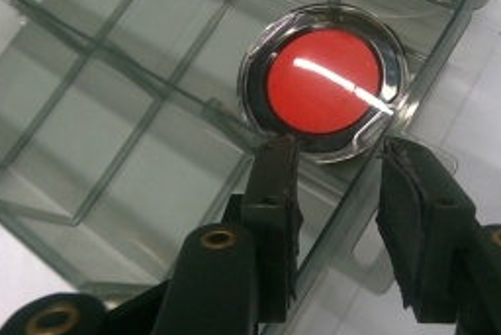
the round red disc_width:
40 millimetres
